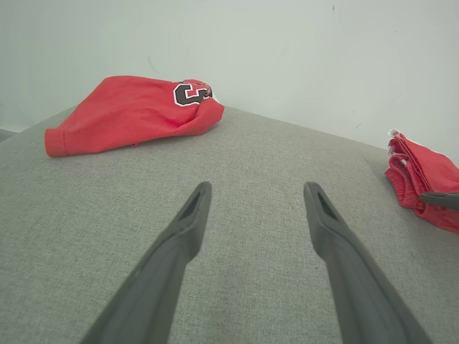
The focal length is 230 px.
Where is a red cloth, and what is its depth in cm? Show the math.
Pixel: (136, 110)
Edge pixels: (64, 121), (211, 96)
Size in the image = √((211 − 64)² + (121 − 96)²) = 149 px
Physical size ≈ 18.7 cm
Distance = focal length × physical size ÷ size in the image = 230 × 18.7 ÷ 149 = 28.9 cm
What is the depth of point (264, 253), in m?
0.207
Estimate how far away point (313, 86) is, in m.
0.584
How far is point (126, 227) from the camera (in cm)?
19.7
